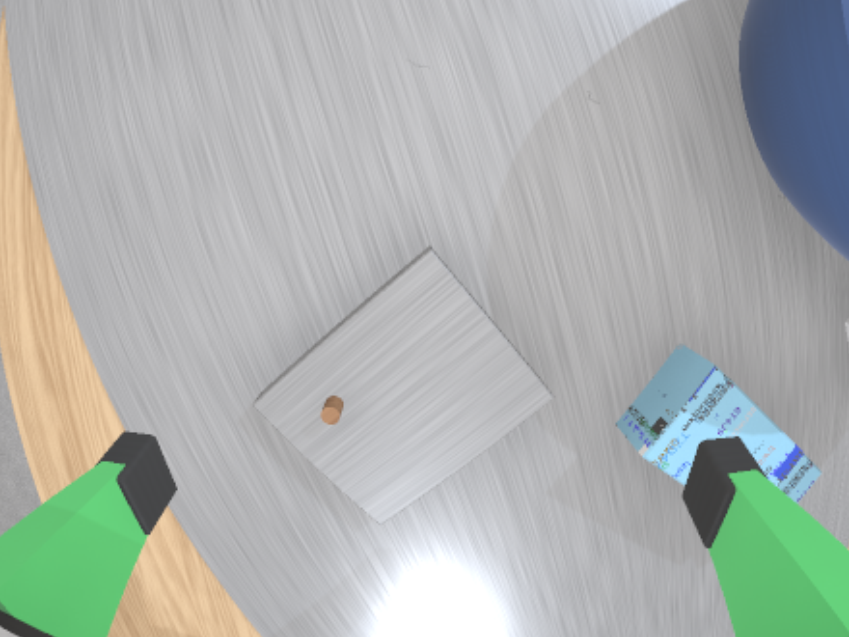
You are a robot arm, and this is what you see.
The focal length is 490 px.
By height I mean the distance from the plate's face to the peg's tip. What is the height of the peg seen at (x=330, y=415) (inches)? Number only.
0.3
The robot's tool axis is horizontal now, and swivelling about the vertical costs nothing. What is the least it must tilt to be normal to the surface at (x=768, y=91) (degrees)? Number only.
19
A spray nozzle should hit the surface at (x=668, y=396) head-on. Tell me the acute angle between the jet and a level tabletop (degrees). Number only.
0
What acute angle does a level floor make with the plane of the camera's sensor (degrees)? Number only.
15
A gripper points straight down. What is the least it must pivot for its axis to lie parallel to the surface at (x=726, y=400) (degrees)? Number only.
90
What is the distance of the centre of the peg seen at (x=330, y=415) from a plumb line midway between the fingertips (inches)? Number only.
1.0
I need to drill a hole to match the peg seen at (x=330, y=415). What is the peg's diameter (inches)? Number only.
0.2
